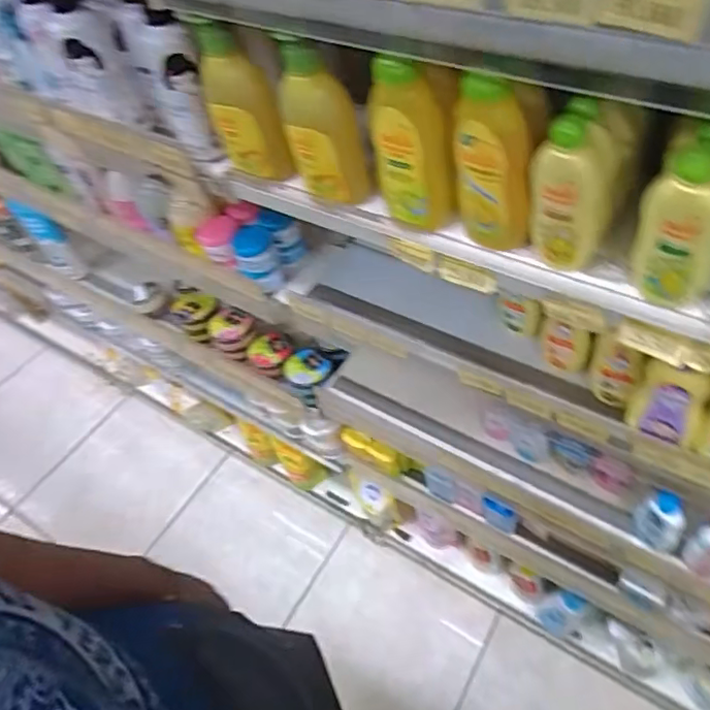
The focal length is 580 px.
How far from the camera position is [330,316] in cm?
74.6

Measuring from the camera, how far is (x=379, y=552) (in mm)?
1463

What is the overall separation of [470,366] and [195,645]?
348mm

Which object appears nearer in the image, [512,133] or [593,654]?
[512,133]

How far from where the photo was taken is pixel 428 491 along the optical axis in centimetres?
102.7

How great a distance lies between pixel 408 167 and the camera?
455mm

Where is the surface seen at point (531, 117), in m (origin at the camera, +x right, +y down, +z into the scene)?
(0.138, -0.186, 0.416)

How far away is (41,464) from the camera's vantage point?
1.94 metres

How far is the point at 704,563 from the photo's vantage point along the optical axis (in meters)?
0.66

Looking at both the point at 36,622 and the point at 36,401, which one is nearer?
the point at 36,622

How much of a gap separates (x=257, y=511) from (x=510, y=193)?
139.8 centimetres

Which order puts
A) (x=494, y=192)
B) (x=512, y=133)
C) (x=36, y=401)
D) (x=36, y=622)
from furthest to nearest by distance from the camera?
1. (x=36, y=401)
2. (x=494, y=192)
3. (x=512, y=133)
4. (x=36, y=622)

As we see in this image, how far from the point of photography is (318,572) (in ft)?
4.83

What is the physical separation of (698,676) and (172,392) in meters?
1.25

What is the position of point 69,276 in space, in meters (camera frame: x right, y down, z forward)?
(-0.584, -0.178, 1.326)

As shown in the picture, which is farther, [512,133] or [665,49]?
[512,133]

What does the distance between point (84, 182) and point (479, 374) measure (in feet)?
2.25

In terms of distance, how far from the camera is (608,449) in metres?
0.59

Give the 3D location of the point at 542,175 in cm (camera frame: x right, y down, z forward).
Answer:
(13.5, -12.9, 38.7)

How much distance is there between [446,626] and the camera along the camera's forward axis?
1354mm

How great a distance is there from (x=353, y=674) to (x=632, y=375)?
3.569ft

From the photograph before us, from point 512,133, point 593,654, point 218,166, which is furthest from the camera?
point 593,654

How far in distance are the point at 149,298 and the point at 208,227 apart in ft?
1.40
